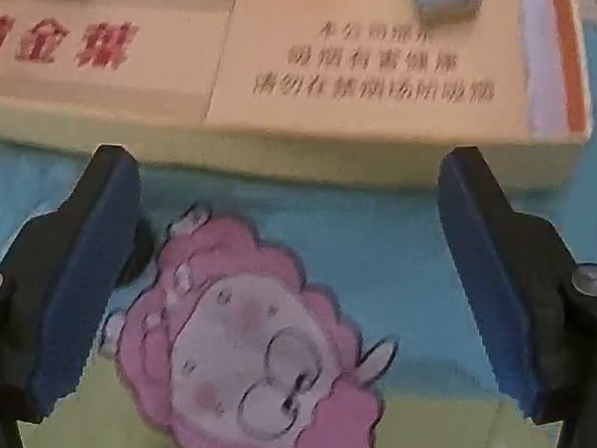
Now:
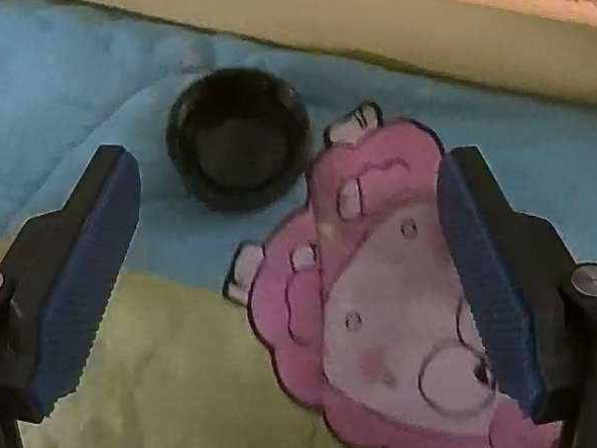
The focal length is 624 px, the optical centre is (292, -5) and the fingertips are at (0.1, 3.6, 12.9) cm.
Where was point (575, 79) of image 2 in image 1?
[366, 172]
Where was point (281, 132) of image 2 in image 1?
[130, 230]
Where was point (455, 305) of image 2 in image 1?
[264, 352]
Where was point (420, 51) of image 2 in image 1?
[237, 161]
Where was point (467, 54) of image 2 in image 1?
[273, 161]
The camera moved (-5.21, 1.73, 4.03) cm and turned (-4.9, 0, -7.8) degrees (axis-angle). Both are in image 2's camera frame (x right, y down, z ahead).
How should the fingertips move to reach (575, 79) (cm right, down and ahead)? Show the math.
Same point in image 1: (366, 172)
Lens distortion: too large to triangulate
Estimated depth ≈ 13.0 cm
Right of the camera ≈ 6.4 cm
Down from the camera ≈ 1.9 cm
Offset = (right, down, depth) - fingertips = (6.4, 1.9, 13.0) - (0.1, 3.6, 12.9) = (6.3, -1.7, 0.1) cm
Between the fingers? no
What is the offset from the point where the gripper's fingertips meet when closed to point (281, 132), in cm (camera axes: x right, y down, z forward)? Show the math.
Same point in image 1: (130, 230)
Lens distortion: too large to triangulate
Estimated depth ≈ 12.8 cm
Right of the camera = (x - centre x) · depth / focal length = (281 - 292) · 12.8 / 624 = -0.2 cm
Down from the camera = (y - centre y) · depth / focal length = (132 - (-5)) · 12.8 / 624 = 2.8 cm
Offset = (right, down, depth) - fingertips = (-0.2, 2.8, 12.8) - (0.1, 3.6, 12.9) = (-0.3, -0.8, -0.1) cm
Between the fingers? yes
